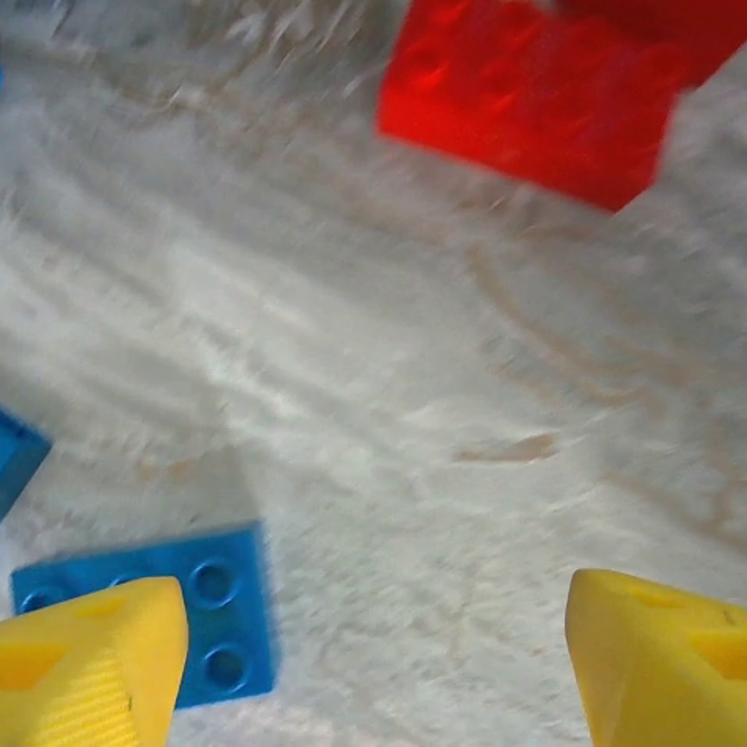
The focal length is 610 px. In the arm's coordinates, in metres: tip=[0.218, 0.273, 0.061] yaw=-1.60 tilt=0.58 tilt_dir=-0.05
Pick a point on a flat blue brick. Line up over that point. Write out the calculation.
Flat blue brick: at (221, 598)
Where the gripper would land: (373, 555)
Offset right in the picture ≈ -0.030 m
Offset up in the picture ≈ -0.004 m
Picture right, in the arm's axes = (cos(yaw), sin(yaw)) = (cos(-1.60), sin(-1.60)) = (-0.029, -1.000)
Picture up, in the arm's axes = (-sin(yaw), cos(yaw)) = (1.000, -0.029)
Move = offset right × picture right + offset up × picture up = -0.030 × (-0.029, -1.000) + (-0.004) × (1.000, -0.029) = (-0.003, 0.030) m
Target = tip + move = (0.218, 0.273) + (-0.003, 0.030) = (0.215, 0.303) m
Distance to move = √((-0.003)² + 0.030²) = 0.030 m
Lined up before moving (within 0.02 m)? 0.030 ≥ 0.02, so no
